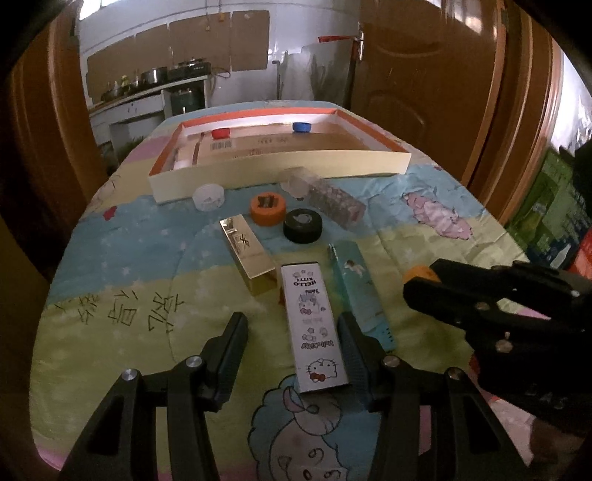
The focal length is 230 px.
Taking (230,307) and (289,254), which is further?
(289,254)

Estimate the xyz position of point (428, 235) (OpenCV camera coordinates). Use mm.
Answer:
(123, -21, 180)

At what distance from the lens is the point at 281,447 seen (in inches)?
3.15

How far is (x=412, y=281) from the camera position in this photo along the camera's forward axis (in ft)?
0.363

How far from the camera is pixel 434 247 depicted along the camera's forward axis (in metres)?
0.170

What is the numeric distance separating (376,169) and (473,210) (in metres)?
0.147

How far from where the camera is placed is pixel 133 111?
108.8 centimetres

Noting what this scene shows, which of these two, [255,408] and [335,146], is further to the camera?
[335,146]

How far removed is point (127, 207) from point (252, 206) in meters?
0.149

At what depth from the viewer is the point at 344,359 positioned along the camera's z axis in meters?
0.101

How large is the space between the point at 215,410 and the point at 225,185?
0.195m

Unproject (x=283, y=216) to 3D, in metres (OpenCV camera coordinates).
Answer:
(-0.008, -0.034, 0.181)

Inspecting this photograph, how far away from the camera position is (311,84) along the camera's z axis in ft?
3.926

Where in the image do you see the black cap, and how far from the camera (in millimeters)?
[302, 225], 164 millimeters

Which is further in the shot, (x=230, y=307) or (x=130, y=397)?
(x=230, y=307)

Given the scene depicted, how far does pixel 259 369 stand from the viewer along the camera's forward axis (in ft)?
0.351

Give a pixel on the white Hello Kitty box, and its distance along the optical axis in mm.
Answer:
(313, 328), 114 mm

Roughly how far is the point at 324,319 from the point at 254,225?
0.099 metres

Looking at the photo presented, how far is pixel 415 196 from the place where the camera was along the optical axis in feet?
0.733
